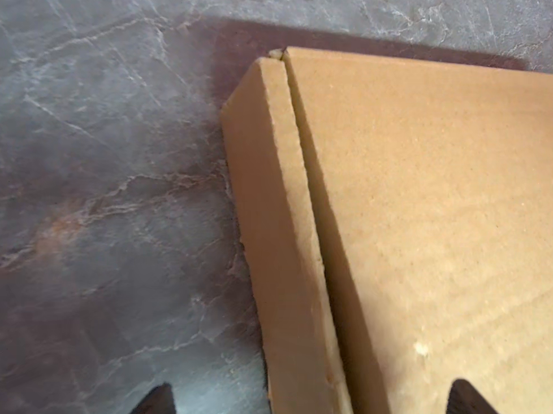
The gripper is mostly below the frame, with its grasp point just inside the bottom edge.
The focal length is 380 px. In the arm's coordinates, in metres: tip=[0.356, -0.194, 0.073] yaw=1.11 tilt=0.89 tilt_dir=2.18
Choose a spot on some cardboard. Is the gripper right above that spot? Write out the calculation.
Cardboard: pixel (509, 265)
Going straight down, the gripper lands at: (221, 371)
Error right in the picture ≈ 0.094 m
Error up in the picture ≈ 0.036 m
Picture right, in the arm's axes = (cos(yaw), sin(yaw)) = (cos(1.11), sin(1.11)) = (0.445, 0.896)
Picture up, in the arm's axes = (-sin(yaw), cos(yaw)) = (-0.896, 0.445)
Move = error right * picture right + error up * picture up = 0.094 * (0.445, 0.896) + 0.036 * (-0.896, 0.445) = (0.010, 0.100) m
New position = tip + move = (0.356, -0.194) + (0.010, 0.100) = (0.366, -0.094) m
Distance to move = sqrt(0.010^2 + 0.100^2) = 0.100 m
Lined up (within 0.02 m)? 0.100 >= 0.02, so no
